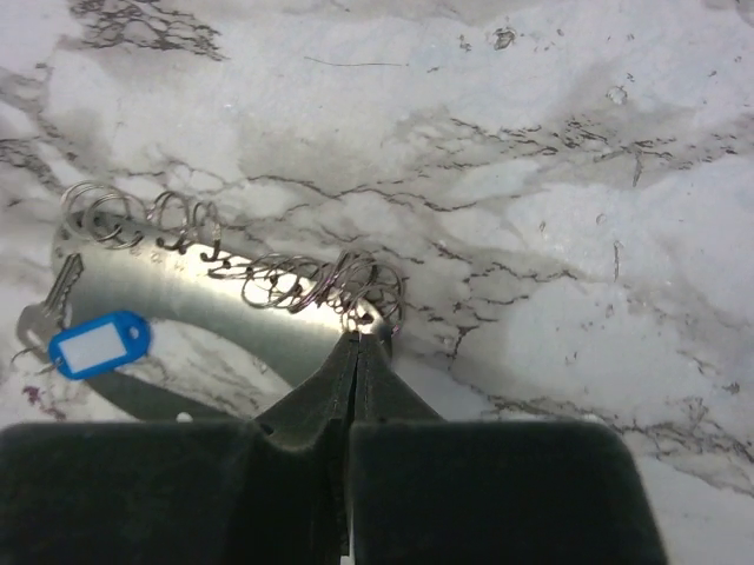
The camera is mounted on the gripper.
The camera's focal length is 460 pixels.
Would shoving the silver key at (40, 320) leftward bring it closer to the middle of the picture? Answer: no
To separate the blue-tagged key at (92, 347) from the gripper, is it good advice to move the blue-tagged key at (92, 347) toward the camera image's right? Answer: no
